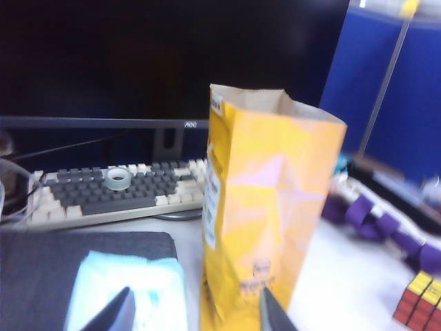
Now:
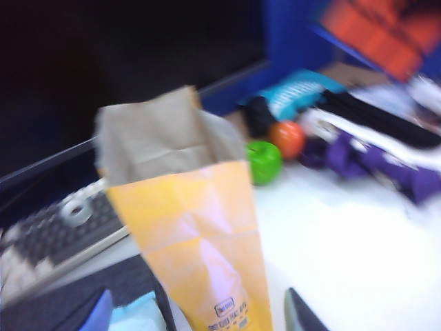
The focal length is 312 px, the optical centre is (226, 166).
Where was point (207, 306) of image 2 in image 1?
[249, 260]
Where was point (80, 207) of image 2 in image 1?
[122, 177]
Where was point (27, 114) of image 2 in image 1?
[134, 77]
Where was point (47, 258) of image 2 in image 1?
[78, 206]
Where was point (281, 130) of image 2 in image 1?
hidden
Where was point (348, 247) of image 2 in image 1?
[353, 289]
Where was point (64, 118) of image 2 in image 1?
[156, 94]
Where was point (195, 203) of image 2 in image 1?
[289, 152]
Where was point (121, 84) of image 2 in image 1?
[208, 87]
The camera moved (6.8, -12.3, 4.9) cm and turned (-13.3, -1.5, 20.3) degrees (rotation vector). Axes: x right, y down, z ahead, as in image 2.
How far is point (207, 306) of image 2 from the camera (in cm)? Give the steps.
Same point in image 1: (249, 260)
Lens distortion: small
Without the rotation = (249, 260) rotated by (13.3, 1.5, -20.3) degrees = (274, 172)
Parallax in y = 172 - 306 = -134 px
Pixels from centre = 172 - 166 = 6 px
Depth = (focal length * move down - pixels from centre * move ahead) / parallax = (312 * (-12.3) - 6 * 4.9) / (-134) = (-3837.6 - 29.4) / (-134) = -3867 / (-134) = 28.9 cm
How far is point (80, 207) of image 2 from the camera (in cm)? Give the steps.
Same point in image 1: (122, 177)
Lens distortion: small
Without the rotation = (122, 177) rotated by (13.3, 1.5, -20.3) degrees = (128, 140)
Parallax in y = 140 - 207 = -67 px
Pixels from centre = 140 - 166 = -26 px
Depth = (focal length * move down - pixels from centre * move ahead) / parallax = (312 * (-12.3) - (-26) * 4.9) / (-67) = (-3837.6 - (-127.4)) / (-67) = -3710.2 / (-67) = 55.4 cm
